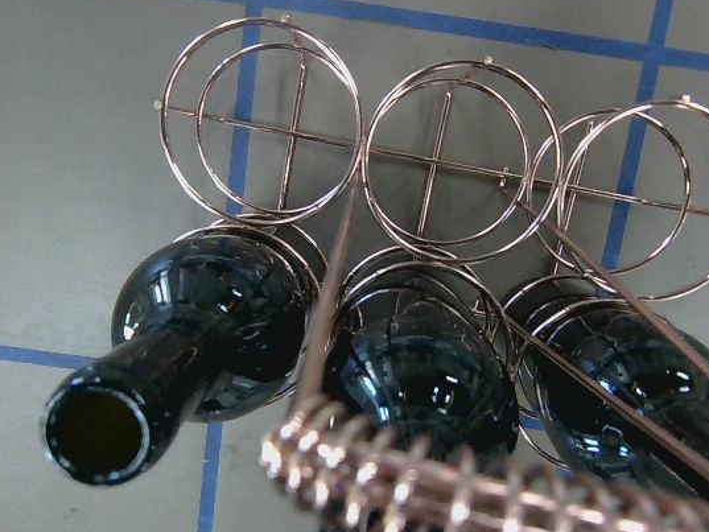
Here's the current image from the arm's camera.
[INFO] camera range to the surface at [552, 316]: 0.306 m
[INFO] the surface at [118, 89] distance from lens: 0.374 m
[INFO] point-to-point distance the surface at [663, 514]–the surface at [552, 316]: 0.185 m
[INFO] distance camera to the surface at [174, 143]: 0.378 m
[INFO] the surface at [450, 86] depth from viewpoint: 0.363 m
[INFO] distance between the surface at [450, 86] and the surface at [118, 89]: 0.199 m
